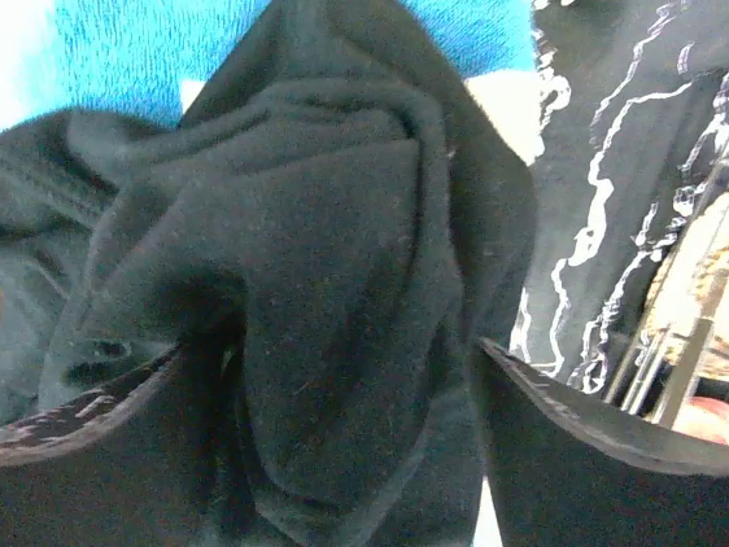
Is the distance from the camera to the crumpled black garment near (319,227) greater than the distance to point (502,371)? No.
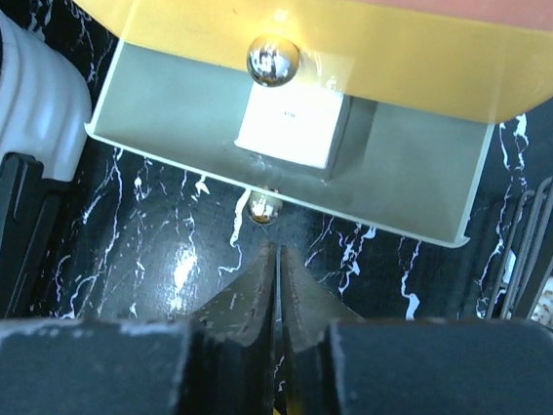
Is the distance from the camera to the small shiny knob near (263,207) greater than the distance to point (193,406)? Yes.
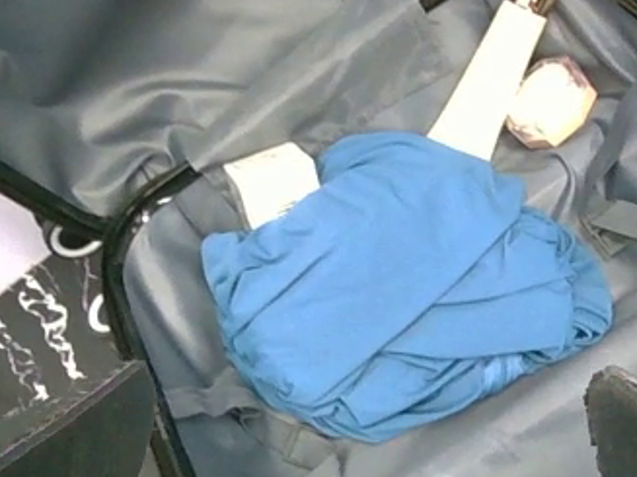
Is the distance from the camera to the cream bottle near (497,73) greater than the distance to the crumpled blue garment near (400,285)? Yes.
